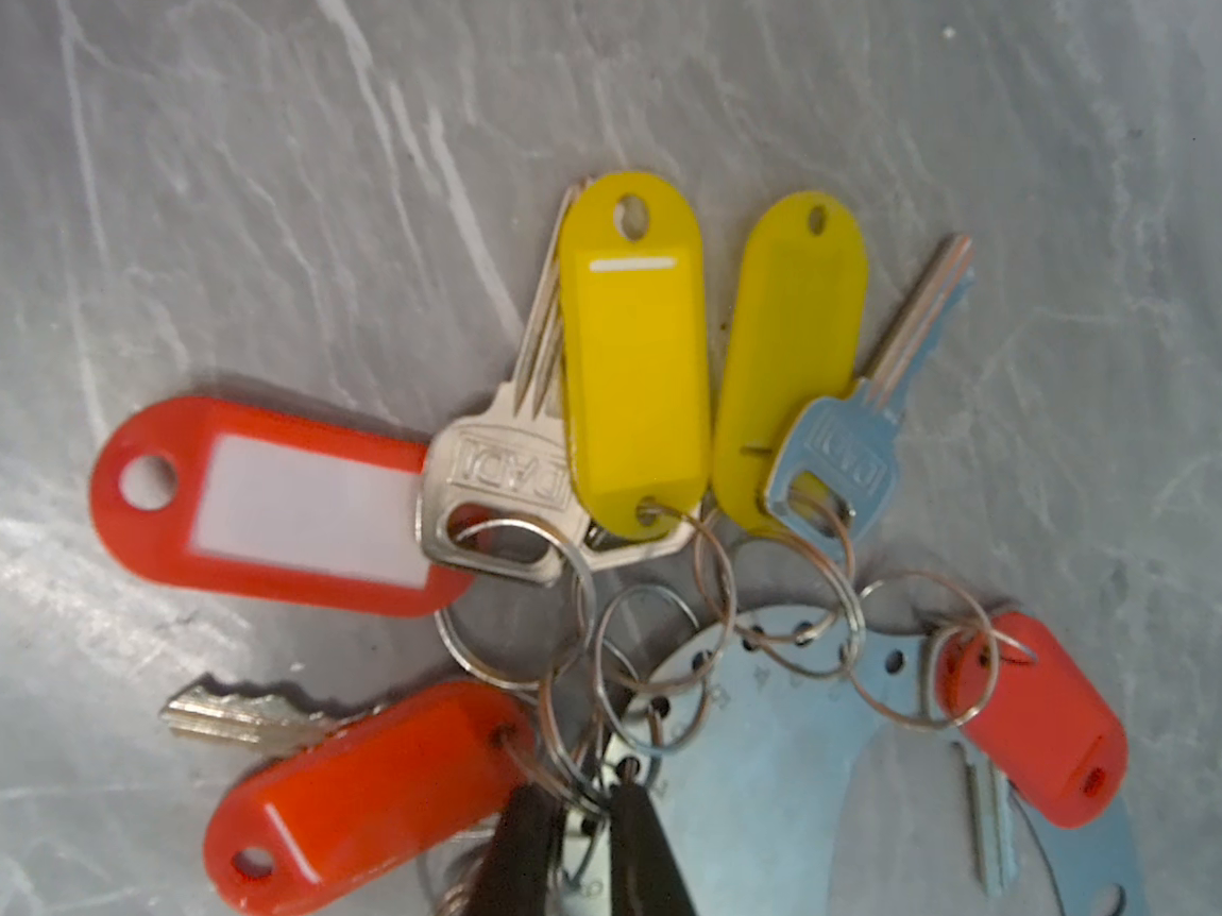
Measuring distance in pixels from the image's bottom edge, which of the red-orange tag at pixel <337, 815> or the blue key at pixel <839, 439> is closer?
The red-orange tag
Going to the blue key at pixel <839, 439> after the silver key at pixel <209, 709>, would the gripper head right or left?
Right
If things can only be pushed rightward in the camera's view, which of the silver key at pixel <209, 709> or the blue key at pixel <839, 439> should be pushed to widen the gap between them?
The blue key
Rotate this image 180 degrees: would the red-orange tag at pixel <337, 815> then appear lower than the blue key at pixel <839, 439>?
No
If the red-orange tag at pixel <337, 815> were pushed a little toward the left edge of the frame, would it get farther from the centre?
Yes
